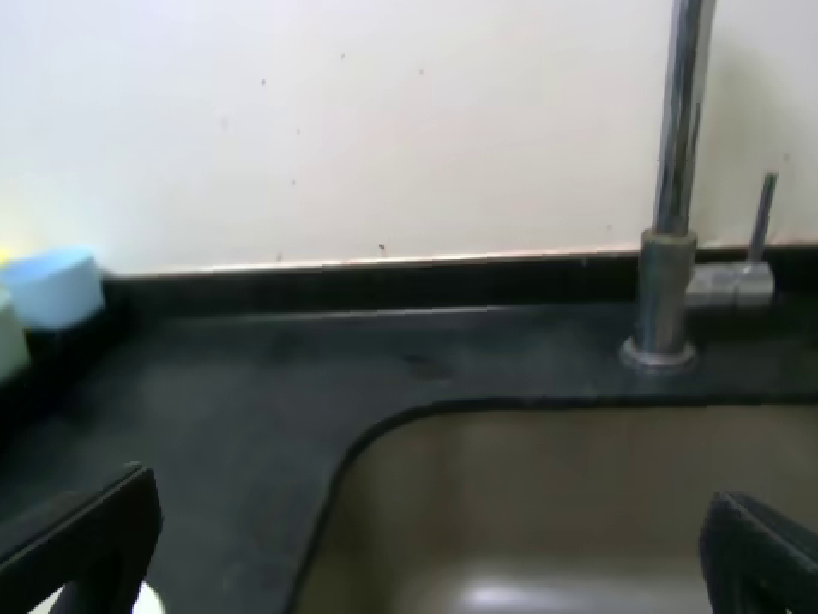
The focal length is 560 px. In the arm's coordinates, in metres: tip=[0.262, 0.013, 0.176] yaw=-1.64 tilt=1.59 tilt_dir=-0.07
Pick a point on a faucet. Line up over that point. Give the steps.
Faucet: at (667, 254)
Going straight down, the gripper lands: below the picture
Error right in the picture ≈ 0.149 m
Error up in the picture ≈ 0.297 m
Picture right, in the arm's axes = (cos(yaw), sin(yaw)) = (cos(-1.64), sin(-1.64)) = (-0.069, -0.998)
Picture up, in the arm's axes = (-sin(yaw), cos(yaw)) = (0.998, -0.069)
Move = error right × picture right + error up × picture up = 0.149 × (-0.069, -0.998) + 0.297 × (0.998, -0.069) = (0.286, -0.169) m
New position = tip + move = (0.262, 0.013) + (0.286, -0.169) = (0.548, -0.156) m
Distance to move = √(0.286² + (-0.169)²) = 0.332 m
Lined up before moving (within 0.02 m)? 0.332 ≥ 0.02, so no
